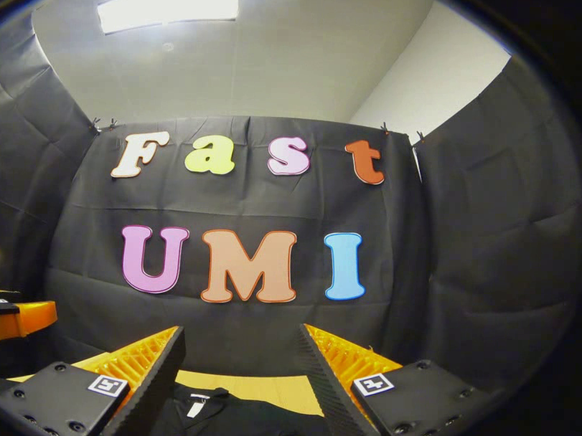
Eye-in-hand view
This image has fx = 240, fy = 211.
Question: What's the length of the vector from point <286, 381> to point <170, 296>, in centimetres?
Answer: Just about 60.3 cm.

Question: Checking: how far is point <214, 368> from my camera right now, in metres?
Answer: It's 0.722 m away.

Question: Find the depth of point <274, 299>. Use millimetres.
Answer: Depth: 875 mm.

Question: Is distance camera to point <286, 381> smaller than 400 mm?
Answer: No

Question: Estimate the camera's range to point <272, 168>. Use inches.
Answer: Approximately 42.3 in.

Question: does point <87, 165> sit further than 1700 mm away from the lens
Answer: No

